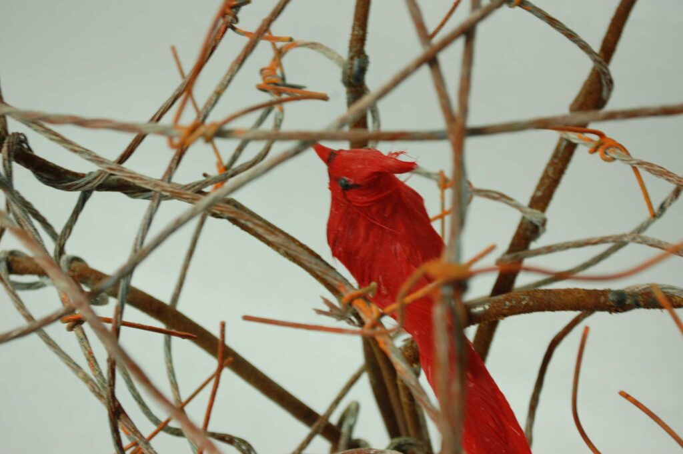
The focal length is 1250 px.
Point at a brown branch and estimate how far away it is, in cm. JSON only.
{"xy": [220, 212], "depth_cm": 36.9}
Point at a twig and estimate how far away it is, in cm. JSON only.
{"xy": [187, 327], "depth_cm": 48.1}
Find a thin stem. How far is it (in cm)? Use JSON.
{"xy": [544, 371], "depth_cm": 47.6}
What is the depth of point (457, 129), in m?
0.305
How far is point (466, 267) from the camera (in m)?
0.305
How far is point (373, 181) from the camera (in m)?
0.395
